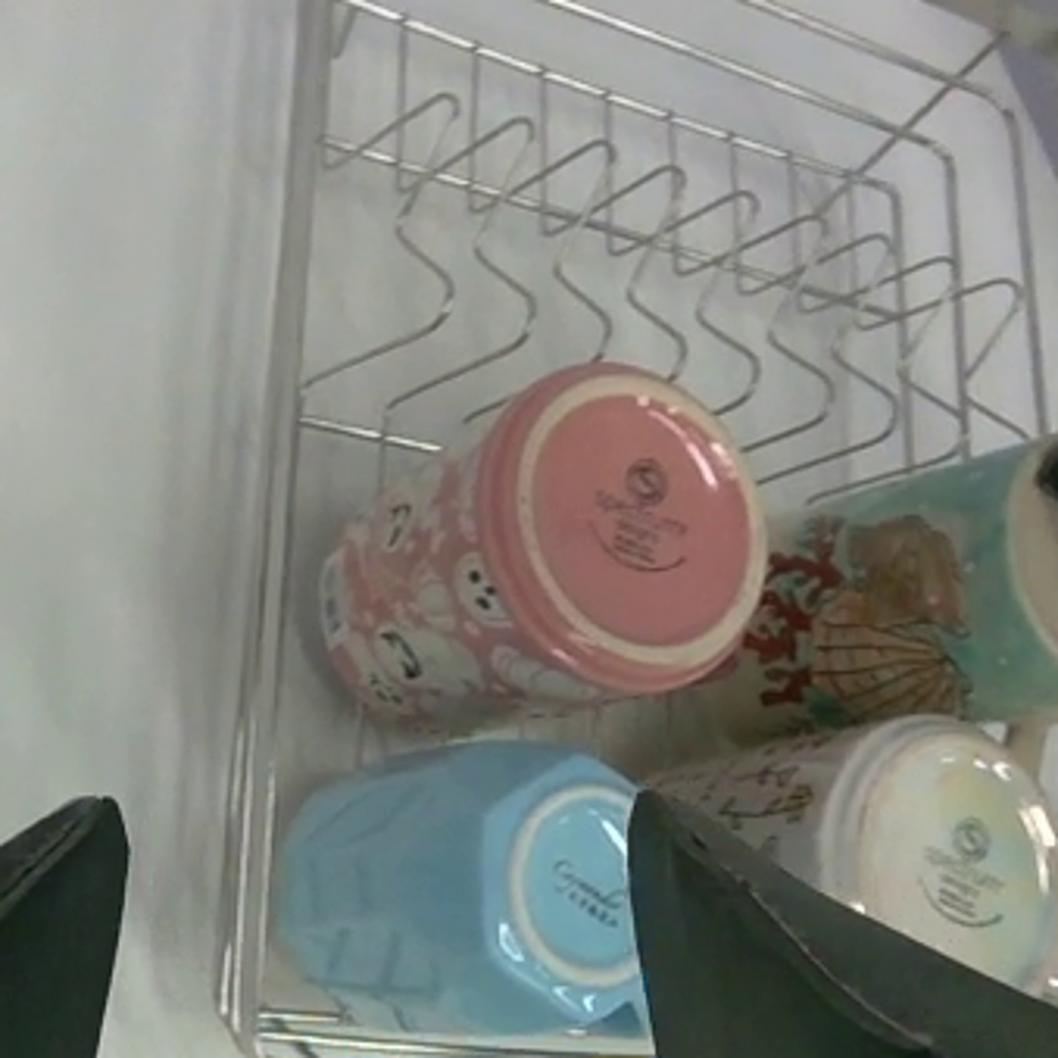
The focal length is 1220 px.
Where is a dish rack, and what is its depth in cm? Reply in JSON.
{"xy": [582, 145], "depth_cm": 50.2}
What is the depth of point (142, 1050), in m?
0.38
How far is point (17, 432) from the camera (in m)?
0.40
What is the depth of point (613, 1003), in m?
0.29
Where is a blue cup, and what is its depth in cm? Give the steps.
Pixel: (450, 887)
Edges: (452, 747), (461, 1034)
Apparent size = √((461 - 452)² + (1034 - 747)²) = 287 px
Physical size ≈ 7.1 cm
Depth = focal length · physical size / apparent size = 1220 · 7.1 / 287 = 30.2 cm
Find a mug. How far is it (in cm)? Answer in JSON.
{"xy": [934, 591], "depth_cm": 34.1}
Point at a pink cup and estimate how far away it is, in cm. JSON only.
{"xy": [575, 560], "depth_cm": 29.6}
